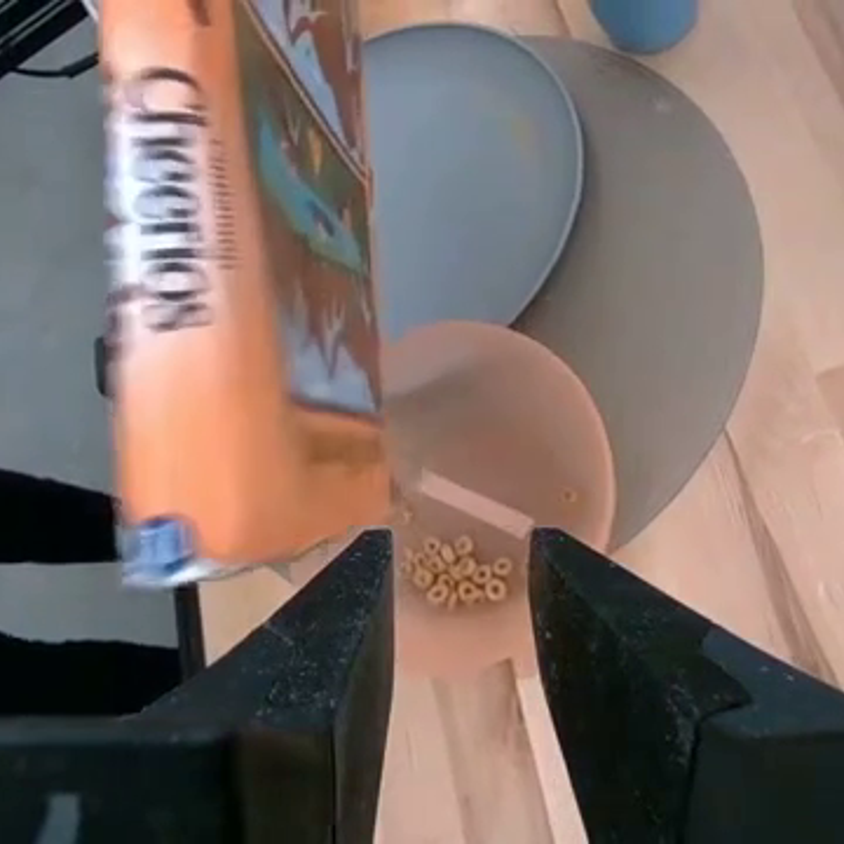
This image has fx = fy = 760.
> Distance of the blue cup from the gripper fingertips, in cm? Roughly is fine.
43 cm
